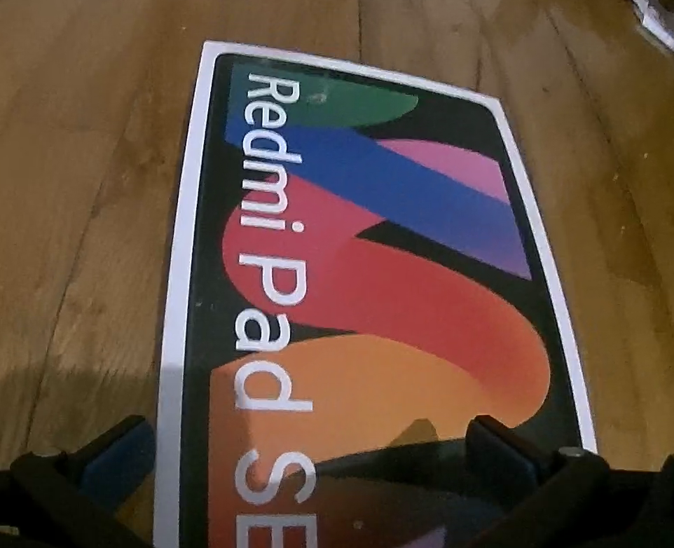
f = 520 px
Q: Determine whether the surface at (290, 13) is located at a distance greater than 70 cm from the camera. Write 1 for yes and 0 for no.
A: 0
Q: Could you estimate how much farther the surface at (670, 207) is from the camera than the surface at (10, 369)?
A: It's 26 cm deeper.
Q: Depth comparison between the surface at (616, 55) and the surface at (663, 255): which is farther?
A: The surface at (616, 55), I'd say.
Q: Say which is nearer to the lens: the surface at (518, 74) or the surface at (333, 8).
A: The surface at (333, 8) is in front.
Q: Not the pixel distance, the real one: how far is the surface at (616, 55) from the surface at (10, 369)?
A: About 73 cm apart.
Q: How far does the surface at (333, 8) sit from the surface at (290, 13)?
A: That's roughly 4 cm.
